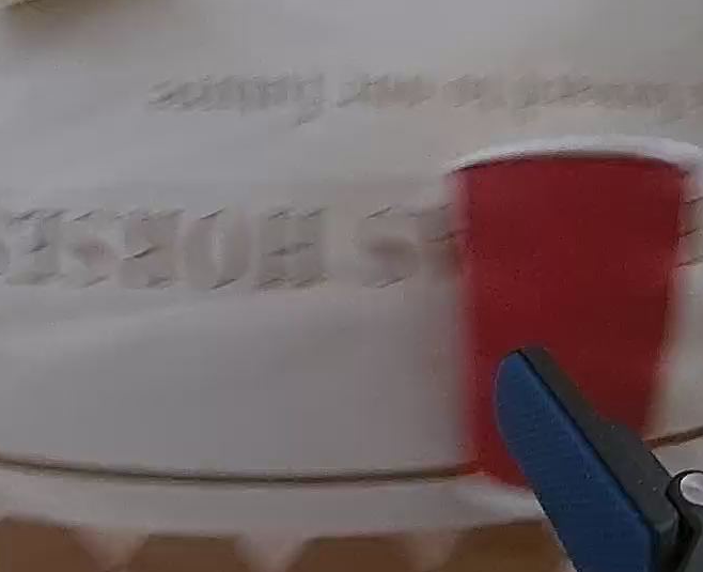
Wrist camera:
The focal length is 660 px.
- Camera distance of pixel x=63, y=569, in cm?
= 23.5
- farther from camera: pixel x=625, y=313 than pixel x=339, y=82?
= no
- Which one is more in the foreground, pixel x=596, y=473 or pixel x=214, y=185?
= pixel x=596, y=473
